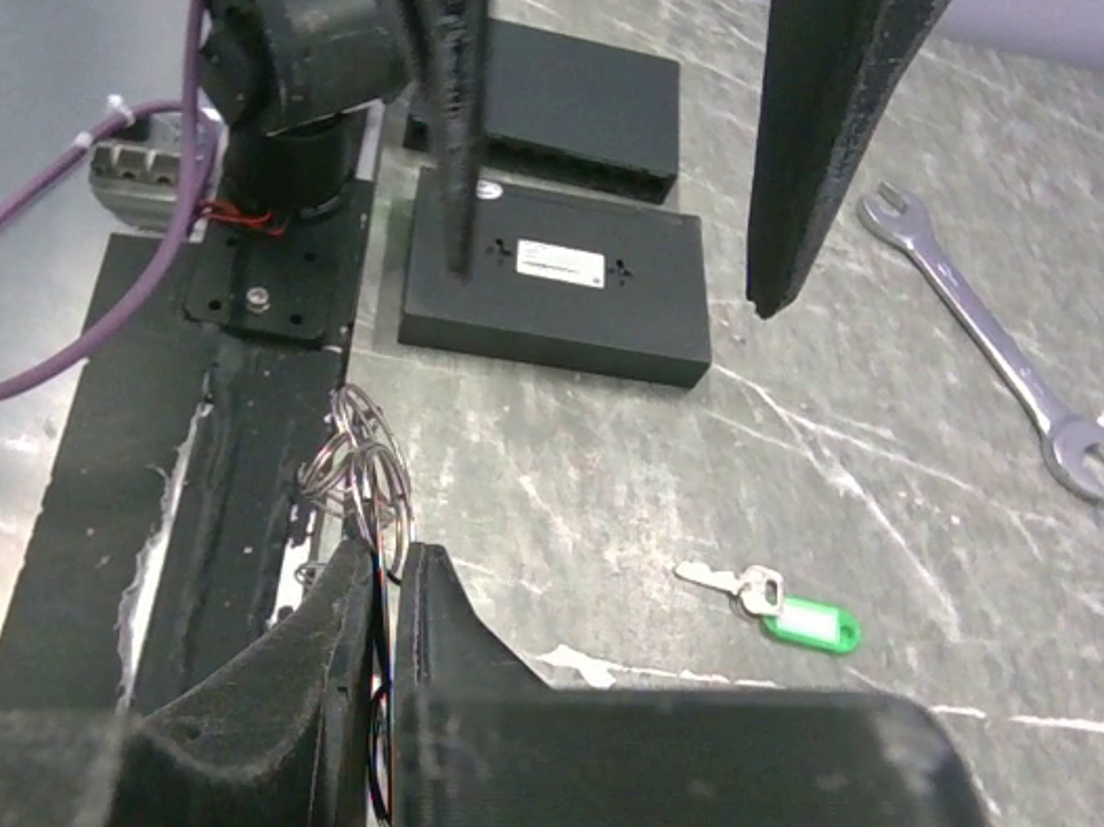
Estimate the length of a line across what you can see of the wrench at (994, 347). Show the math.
Actual size: about 19.6 cm
Edges: (867, 195), (1085, 456)
Apparent size = sqrt((1085 - 867)^2 + (456 - 195)^2) = 340 px
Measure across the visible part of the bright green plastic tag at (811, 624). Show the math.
Actual size: about 4.1 cm
Edges: (779, 616), (860, 637)
Apparent size = sqrt((860 - 779)^2 + (637 - 616)^2) = 84 px
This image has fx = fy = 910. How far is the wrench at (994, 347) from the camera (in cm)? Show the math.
Distance = focal length * actual size / apparent size = 910 * 19.6 / 340 = 52.5 cm
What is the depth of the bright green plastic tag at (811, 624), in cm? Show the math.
Distance = focal length * actual size / apparent size = 910 * 4.1 / 84 = 44.4 cm
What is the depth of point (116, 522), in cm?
39.1
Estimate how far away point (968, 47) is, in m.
0.666
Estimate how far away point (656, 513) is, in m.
0.441
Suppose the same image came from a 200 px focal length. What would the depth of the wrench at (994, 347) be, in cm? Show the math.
Distance = focal length * actual size / apparent size = 200 * 19.6 / 340 = 11.5 cm
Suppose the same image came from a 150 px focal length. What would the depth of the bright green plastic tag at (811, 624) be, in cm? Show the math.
Distance = focal length * actual size / apparent size = 150 * 4.1 / 84 = 7.3 cm
